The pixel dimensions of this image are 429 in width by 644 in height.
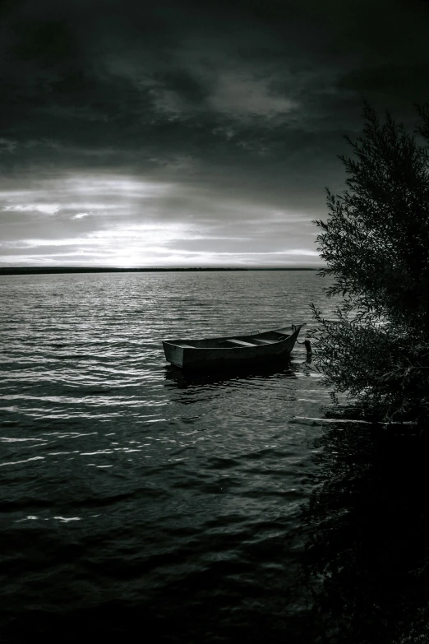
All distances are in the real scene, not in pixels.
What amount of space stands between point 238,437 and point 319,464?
296 cm

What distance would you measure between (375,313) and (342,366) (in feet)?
6.39

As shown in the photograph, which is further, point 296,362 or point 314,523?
point 296,362

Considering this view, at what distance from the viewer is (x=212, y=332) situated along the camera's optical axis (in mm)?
38438

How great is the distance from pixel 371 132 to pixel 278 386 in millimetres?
12090

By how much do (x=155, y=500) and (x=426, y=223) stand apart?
404 inches

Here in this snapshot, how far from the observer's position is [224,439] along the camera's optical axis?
13.8m

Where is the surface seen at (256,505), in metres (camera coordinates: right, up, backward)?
(0.94, -4.16, -9.70)

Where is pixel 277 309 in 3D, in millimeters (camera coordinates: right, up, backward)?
(9105, 1785, -61969)

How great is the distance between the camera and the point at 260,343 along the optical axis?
85.0ft

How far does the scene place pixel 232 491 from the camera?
34.1 ft

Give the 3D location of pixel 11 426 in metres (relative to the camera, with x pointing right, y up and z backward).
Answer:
(-7.03, -3.62, -14.85)

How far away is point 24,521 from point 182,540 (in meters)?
3.46

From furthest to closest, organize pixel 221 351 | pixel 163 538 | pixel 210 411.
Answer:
1. pixel 221 351
2. pixel 210 411
3. pixel 163 538

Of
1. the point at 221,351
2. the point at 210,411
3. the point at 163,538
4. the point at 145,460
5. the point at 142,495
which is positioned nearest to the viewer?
the point at 163,538

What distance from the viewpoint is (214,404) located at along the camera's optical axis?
1783 centimetres

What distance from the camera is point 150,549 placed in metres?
8.13

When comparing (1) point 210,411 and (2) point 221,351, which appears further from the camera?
(2) point 221,351

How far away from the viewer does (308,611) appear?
21.3 feet

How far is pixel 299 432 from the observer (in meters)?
14.6

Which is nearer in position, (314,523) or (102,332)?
(314,523)

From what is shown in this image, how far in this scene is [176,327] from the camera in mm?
42375

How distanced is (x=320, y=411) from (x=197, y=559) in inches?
404
